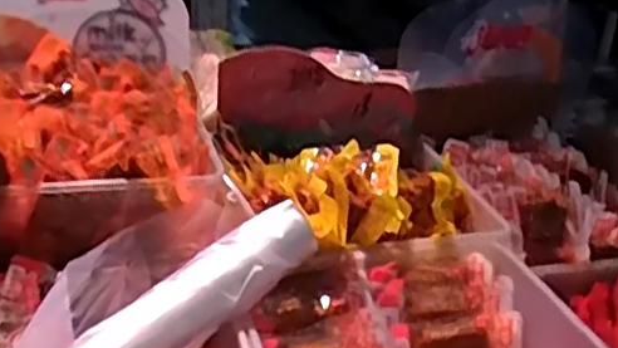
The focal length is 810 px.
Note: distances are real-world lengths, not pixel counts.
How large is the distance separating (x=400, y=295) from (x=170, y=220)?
236 mm

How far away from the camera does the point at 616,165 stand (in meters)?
1.156

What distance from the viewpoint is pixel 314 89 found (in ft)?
3.457

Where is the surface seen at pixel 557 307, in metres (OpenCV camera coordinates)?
(0.231, 0.124, 0.753)

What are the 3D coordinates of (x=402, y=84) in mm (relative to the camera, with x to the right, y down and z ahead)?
(128, -122, 1116)

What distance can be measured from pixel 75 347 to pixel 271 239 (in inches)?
7.73

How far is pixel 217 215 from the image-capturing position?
790 mm

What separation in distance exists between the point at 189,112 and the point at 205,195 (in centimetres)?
11.8

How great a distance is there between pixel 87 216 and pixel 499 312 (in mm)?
406

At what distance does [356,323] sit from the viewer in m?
0.761

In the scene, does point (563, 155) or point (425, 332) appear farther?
point (563, 155)

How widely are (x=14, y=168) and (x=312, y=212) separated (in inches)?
11.20

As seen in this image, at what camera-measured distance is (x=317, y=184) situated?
2.747 feet

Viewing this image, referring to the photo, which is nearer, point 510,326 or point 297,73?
point 510,326

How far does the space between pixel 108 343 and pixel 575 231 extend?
596 millimetres

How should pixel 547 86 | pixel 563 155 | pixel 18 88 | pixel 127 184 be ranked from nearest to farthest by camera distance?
1. pixel 127 184
2. pixel 18 88
3. pixel 563 155
4. pixel 547 86

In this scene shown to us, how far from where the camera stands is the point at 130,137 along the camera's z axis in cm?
78.7

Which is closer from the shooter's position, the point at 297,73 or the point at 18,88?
the point at 18,88

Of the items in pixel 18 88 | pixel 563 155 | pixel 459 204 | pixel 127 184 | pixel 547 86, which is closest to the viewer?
pixel 127 184

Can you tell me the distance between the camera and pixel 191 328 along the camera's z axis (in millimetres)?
666

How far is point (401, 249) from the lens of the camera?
32.86 inches

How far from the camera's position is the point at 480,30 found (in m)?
1.138

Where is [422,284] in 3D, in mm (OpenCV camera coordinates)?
(114, 111, 815)
